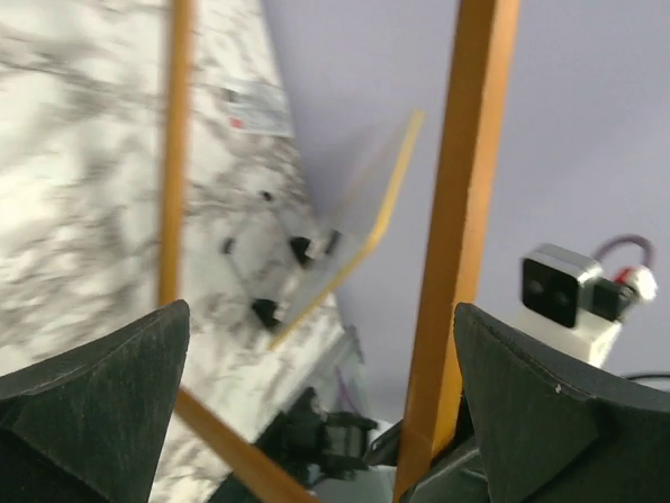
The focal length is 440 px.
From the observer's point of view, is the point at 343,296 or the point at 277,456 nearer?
the point at 277,456

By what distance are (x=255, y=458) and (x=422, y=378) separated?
0.444ft

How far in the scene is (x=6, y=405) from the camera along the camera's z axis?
68 mm

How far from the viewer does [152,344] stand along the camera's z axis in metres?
0.12

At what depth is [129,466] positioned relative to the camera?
0.11m

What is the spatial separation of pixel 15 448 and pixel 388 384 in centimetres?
93.0

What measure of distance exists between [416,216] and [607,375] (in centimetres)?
73.5

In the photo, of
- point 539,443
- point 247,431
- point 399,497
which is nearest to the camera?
point 539,443

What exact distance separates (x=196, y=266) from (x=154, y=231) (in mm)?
74

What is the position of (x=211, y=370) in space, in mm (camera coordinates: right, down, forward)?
(-156, 151, 556)

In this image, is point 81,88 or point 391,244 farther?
point 391,244

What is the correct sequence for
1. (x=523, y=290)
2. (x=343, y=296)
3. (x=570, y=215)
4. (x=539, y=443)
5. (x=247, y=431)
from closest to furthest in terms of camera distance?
(x=539, y=443) → (x=523, y=290) → (x=247, y=431) → (x=570, y=215) → (x=343, y=296)

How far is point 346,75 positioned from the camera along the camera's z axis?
77.5 centimetres

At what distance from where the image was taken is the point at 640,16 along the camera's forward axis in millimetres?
577

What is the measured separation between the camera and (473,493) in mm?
222

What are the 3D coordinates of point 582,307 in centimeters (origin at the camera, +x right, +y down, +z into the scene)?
(14.7, 3.3, 25.7)

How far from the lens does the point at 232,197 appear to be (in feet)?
2.07

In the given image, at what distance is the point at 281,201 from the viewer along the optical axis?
74.9 centimetres

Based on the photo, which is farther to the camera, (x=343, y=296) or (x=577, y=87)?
(x=343, y=296)

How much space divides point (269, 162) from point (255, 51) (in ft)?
0.61

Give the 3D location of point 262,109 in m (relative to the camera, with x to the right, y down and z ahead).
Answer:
(-0.119, -0.232, 0.725)

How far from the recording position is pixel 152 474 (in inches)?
4.71

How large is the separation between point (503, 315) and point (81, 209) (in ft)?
2.18
